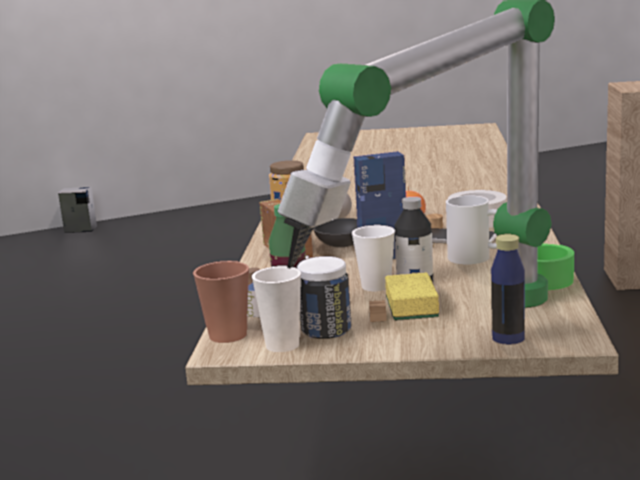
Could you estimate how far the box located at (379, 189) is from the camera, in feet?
5 ft
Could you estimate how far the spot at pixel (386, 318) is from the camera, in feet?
5 ft
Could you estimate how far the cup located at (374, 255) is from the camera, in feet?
5 ft
